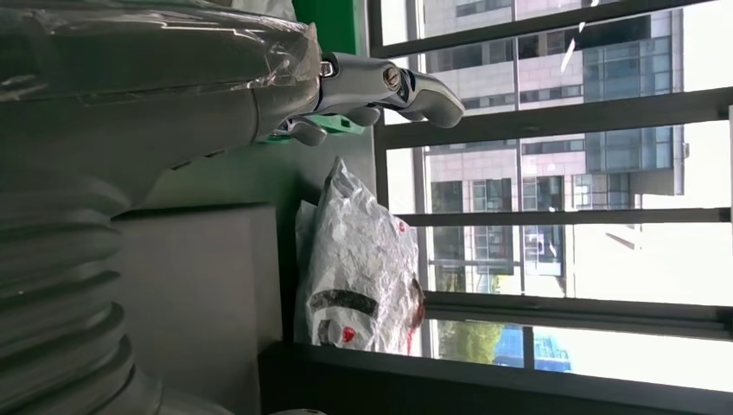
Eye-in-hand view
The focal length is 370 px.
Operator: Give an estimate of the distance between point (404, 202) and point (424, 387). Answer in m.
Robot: 1.425
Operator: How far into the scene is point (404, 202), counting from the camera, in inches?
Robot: 66.6
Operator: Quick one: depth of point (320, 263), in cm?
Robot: 40.1
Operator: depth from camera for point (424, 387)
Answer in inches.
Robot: 11.1
